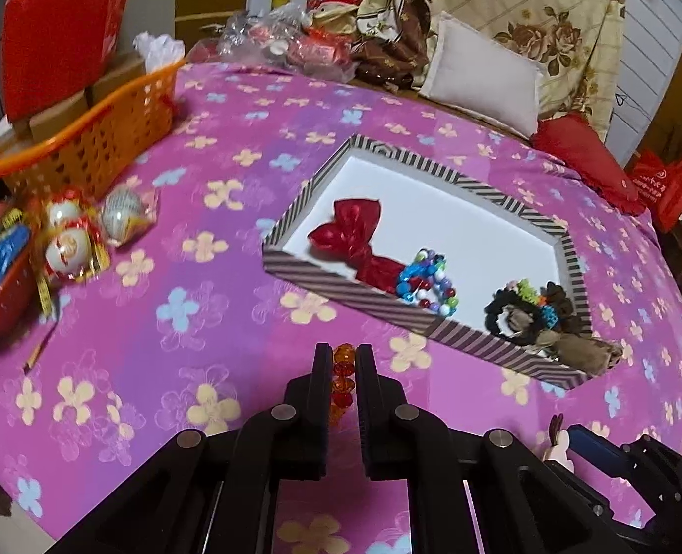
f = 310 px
[request] So how far away from us is pixel (598, 285) in this picture? I need it in inches.
[reply] approx. 13.5 inches
[request] Is it pixel (118, 393) or pixel (240, 30) that's closer to the camera?
[reply] pixel (118, 393)
[request] Need depth of pixel (279, 539) from the camera. I need it in inches.
[reply] approx. 5.4 inches
[request] What's the camera depth reading for pixel (492, 411)? I need it in inches.
[reply] approx. 8.4 inches
[request] depth from camera for pixel (553, 373)
I need it in inches.
[reply] approx. 8.6 inches
[request] How far back from the lens is pixel (470, 397)? I need it in inches.
[reply] approx. 8.6 inches
[request] Pixel (492, 411) and pixel (470, 397): distance? I need it in inches.
[reply] approx. 1.0 inches
